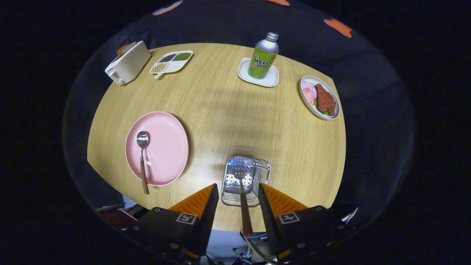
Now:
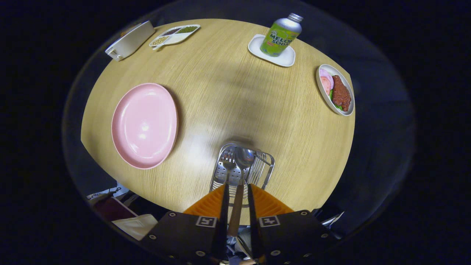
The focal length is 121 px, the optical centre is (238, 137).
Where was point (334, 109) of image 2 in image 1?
[320, 116]
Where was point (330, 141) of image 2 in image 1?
[323, 145]
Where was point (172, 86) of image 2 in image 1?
[178, 114]
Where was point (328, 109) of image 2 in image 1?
[315, 117]
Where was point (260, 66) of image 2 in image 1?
[250, 90]
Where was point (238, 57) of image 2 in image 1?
[231, 84]
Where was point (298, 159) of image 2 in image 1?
[296, 165]
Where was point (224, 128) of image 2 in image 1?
[227, 147]
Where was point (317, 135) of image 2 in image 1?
[309, 142]
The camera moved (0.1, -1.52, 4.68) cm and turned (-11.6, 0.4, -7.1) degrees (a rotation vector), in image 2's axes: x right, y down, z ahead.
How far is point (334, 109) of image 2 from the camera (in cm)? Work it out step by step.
Same point in image 1: (320, 116)
Lens distortion: too large to triangulate
Estimated depth ≈ 24.8 cm
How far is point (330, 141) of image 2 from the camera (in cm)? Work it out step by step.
Same point in image 1: (323, 145)
Lens distortion: too large to triangulate
Estimated depth ≈ 27.5 cm
